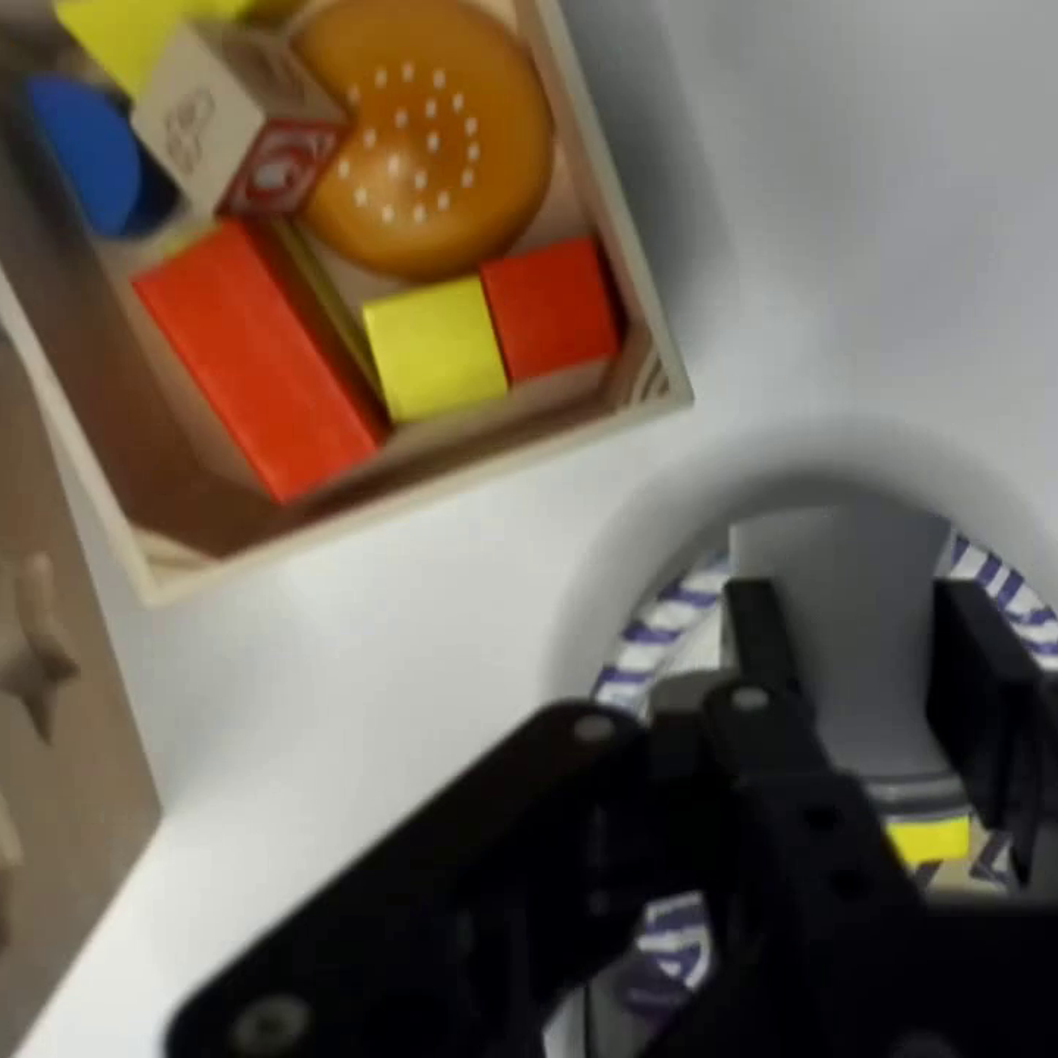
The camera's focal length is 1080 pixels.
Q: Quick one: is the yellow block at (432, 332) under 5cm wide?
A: yes
